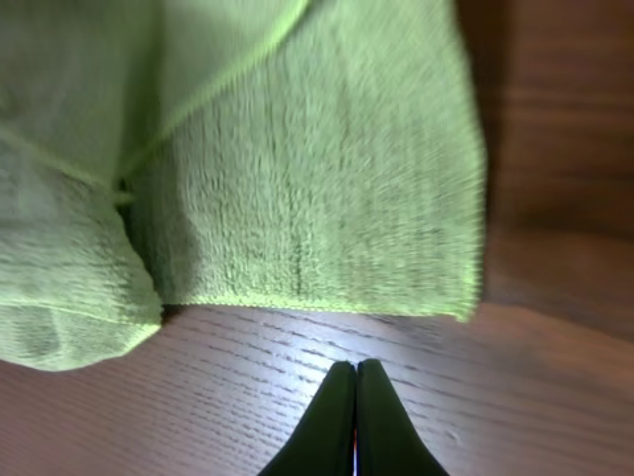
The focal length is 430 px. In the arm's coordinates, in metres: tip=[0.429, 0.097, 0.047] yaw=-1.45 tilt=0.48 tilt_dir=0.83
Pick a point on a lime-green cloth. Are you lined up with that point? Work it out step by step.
Lime-green cloth: at (267, 118)
Spot straight below the gripper: (405, 327)
Offset right in the picture ~ -0.051 m
Offset up in the picture ~ 0.073 m
Picture right, in the arm's axes = (cos(yaw), sin(yaw)) = (cos(-1.45), sin(-1.45)) = (0.121, -0.993)
Picture up, in the arm's axes = (-sin(yaw), cos(yaw)) = (0.993, 0.121)
Move = offset right * picture right + offset up * picture up = -0.051 * (0.121, -0.993) + 0.073 * (0.993, 0.121) = (0.066, 0.059) m
Goal = tip + move = (0.429, 0.097) + (0.066, 0.059) = (0.495, 0.156) m
Length of the move = sqrt(0.066**2 + 0.059**2) = 0.089 m
Lined up (within 0.02 m)? 0.089 >= 0.02, so no
